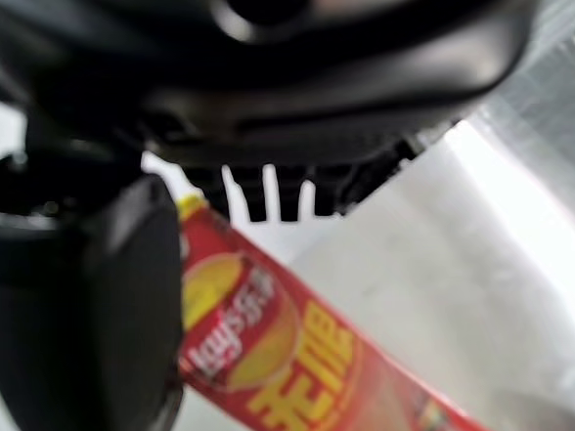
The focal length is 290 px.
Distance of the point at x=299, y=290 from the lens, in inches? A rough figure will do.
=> 5
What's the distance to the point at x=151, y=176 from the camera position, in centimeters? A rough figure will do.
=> 7
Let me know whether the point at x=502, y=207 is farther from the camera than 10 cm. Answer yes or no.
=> Yes
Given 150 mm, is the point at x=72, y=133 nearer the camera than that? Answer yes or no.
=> Yes
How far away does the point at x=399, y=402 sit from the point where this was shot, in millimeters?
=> 115
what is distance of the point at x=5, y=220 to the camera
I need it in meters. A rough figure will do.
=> 0.05
